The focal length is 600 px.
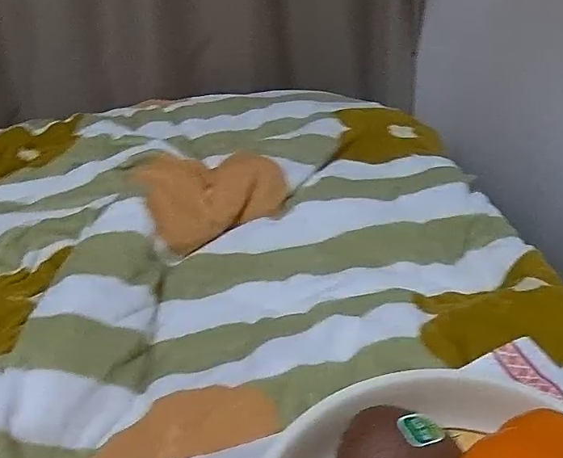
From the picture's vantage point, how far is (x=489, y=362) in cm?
36.7

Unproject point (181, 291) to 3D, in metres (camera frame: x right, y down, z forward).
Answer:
(-0.119, 0.071, 0.713)

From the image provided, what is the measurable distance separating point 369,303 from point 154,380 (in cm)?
23.6

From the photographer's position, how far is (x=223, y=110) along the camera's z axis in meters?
1.147

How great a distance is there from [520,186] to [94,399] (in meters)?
0.798

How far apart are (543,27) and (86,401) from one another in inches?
33.31

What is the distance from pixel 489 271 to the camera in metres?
0.695

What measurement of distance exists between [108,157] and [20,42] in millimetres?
457

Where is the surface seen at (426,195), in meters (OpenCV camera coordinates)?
(0.203, -0.051, 0.840)

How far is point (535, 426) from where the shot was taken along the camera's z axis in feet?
0.800

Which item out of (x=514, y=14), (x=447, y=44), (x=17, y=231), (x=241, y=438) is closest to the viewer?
(x=241, y=438)

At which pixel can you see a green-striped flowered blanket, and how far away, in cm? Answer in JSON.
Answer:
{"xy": [89, 302], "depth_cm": 61.4}

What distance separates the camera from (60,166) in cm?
96.2

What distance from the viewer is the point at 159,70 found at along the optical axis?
1.291m

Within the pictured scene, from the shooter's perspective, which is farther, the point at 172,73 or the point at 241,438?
the point at 172,73

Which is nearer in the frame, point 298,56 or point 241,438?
point 241,438

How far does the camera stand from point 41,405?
50.4 centimetres

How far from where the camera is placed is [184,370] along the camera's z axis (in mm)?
593
